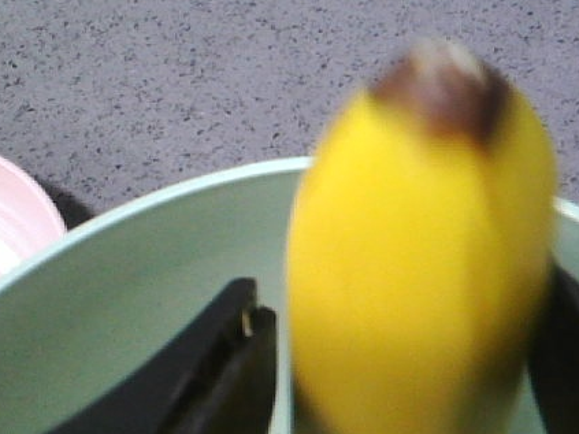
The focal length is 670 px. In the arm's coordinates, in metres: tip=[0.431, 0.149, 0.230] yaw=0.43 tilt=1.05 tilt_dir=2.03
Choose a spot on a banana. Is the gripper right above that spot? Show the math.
Banana: at (422, 221)
Going straight down, the gripper lands at: (400, 322)
Gap right in the image ≈ 0.005 m
Gap up in the image ≈ 0.000 m
Image right, in the arm's axes = (cos(yaw), sin(yaw)) = (cos(0.43), sin(0.43)) = (0.909, 0.417)
Image up, in the arm's axes = (-sin(yaw), cos(yaw)) = (-0.417, 0.909)
Move = gap right × image right + gap up × image up = 0.005 × (0.909, 0.417) + 0.000 × (-0.417, 0.909) = (0.005, 0.002) m
New position = tip + move = (0.431, 0.149) + (0.005, 0.002) = (0.436, 0.151) m
Distance to move = √(0.005² + 0.002²) = 0.005 m
Lined up (within 0.02 m)? 0.005 < 0.02, so yes
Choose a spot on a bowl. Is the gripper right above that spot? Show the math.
Bowl: at (81, 314)
Going straight down, the gripper lands at: (400, 322)
Gap right in the image ≈ -0.075 m
Gap up in the image ≈ 0.020 m
Image right, in the arm's axes = (cos(yaw), sin(yaw)) = (cos(0.43), sin(0.43)) = (0.909, 0.417)
Image up, in the arm's axes = (-sin(yaw), cos(yaw)) = (-0.417, 0.909)
Move = gap right × image right + gap up × image up = -0.075 × (0.909, 0.417) + 0.020 × (-0.417, 0.909) = (-0.077, -0.013) m
New position = tip + move = (0.431, 0.149) + (-0.077, -0.013) = (0.354, 0.136) m
Distance to move = √((-0.077)² + (-0.013)²) = 0.078 m
Lined up (within 0.02 m)? 0.078 ≥ 0.02, so no
